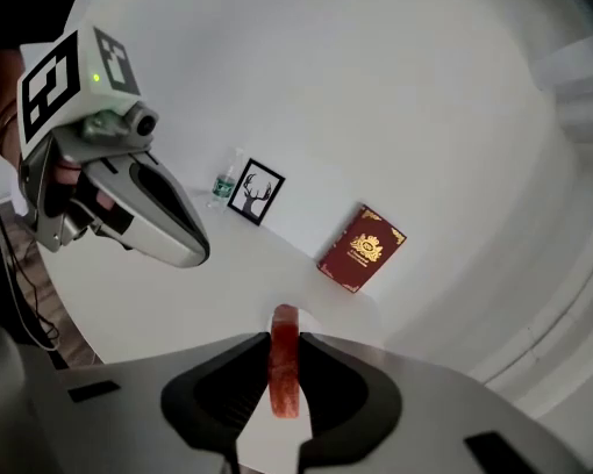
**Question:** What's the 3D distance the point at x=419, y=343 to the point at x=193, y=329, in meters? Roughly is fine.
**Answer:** Approx. 0.91 meters.

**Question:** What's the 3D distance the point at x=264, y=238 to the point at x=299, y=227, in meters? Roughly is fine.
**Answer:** Approx. 0.13 meters.

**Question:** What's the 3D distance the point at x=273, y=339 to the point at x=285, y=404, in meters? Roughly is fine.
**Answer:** Approx. 0.05 meters.

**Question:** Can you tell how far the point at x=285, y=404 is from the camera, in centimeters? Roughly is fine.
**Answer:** Approx. 8 centimeters.

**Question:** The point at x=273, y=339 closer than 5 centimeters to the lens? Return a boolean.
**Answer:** False

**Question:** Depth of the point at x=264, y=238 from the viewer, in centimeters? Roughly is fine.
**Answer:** Approx. 59 centimeters.

